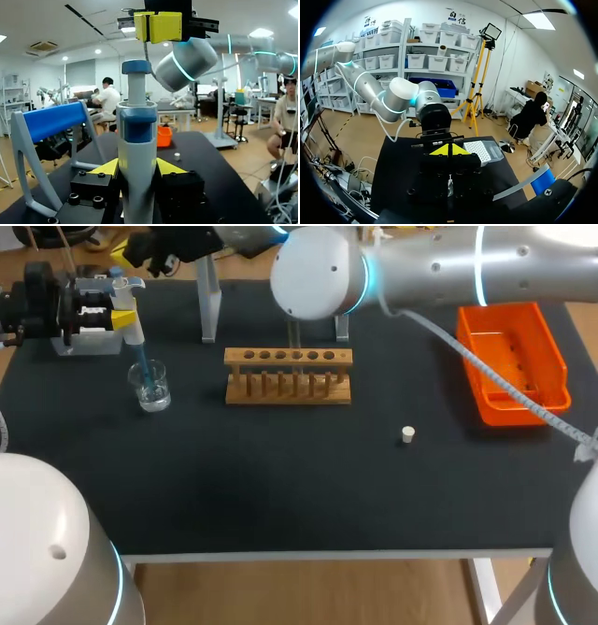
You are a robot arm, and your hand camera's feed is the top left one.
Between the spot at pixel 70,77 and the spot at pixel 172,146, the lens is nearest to the spot at pixel 172,146.
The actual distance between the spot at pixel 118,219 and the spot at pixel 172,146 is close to 0.5 m.
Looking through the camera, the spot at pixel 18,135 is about 0.2 m away.
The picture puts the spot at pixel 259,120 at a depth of 3.0 m.
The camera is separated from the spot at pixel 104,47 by 4.3 m.
